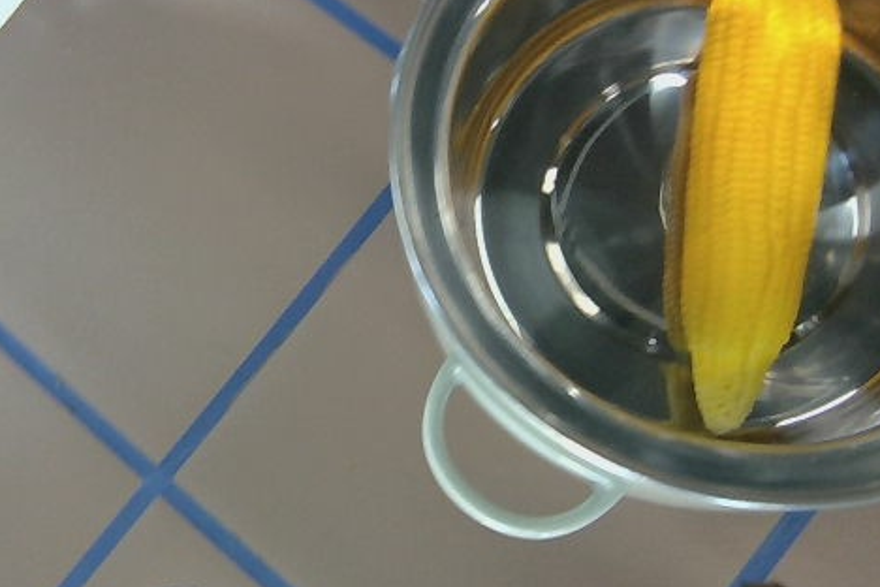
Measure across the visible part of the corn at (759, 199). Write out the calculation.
Physical span ≈ 4.7 cm
Edges: (684, 189), (817, 208)
Span in the image = √((817 - 684)² + (208 - 189)²) = 134 px
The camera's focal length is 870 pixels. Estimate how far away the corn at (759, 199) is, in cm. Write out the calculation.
Distance from the camera = focal length · physical span / span in the image = 870 · 4.7 / 134 = 30.5 cm
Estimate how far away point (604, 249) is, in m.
0.38
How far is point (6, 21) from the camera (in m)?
0.49
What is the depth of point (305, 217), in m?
0.44
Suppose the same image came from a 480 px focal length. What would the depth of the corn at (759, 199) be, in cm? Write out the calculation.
Distance from the camera = focal length · physical span / span in the image = 480 · 4.7 / 134 = 16.8 cm
